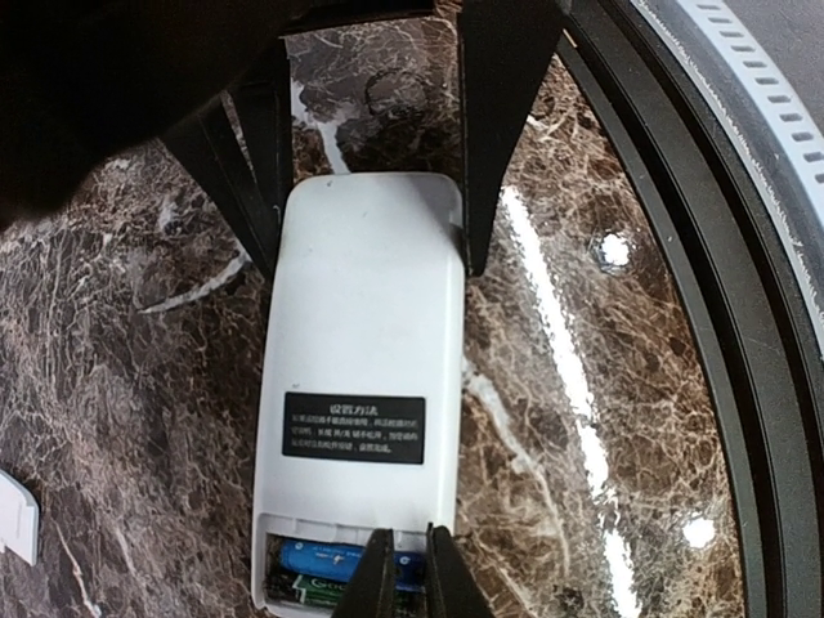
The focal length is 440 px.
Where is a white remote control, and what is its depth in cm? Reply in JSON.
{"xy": [367, 322], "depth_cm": 11.3}
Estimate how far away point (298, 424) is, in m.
0.109
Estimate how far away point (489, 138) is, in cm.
8.6
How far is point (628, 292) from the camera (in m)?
0.128
